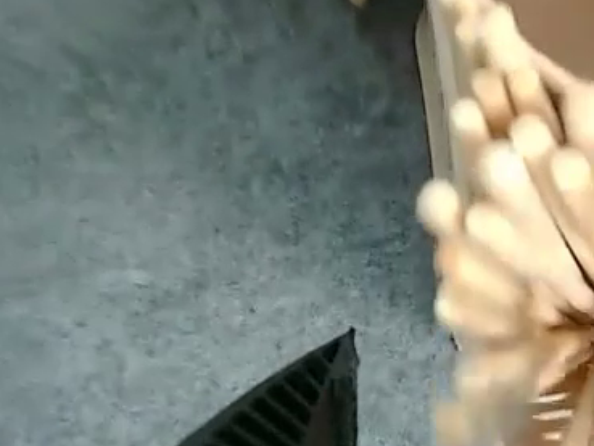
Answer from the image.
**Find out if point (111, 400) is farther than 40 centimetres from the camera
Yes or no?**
no

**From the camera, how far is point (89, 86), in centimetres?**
28.5

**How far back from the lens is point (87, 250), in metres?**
0.284

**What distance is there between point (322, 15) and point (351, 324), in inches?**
4.5

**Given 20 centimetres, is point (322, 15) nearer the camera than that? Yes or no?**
no

